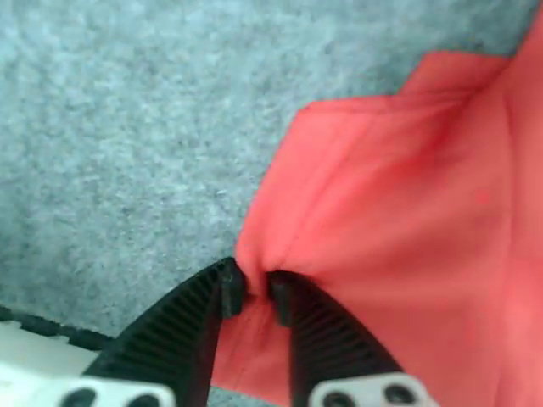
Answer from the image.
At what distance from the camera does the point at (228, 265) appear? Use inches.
4.5 inches

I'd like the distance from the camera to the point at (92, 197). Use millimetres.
107 millimetres

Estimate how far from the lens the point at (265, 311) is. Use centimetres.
12.2 centimetres

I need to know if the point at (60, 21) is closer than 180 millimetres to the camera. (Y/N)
Y

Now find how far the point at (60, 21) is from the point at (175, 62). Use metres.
0.026 metres

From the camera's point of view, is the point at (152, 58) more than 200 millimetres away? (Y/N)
N

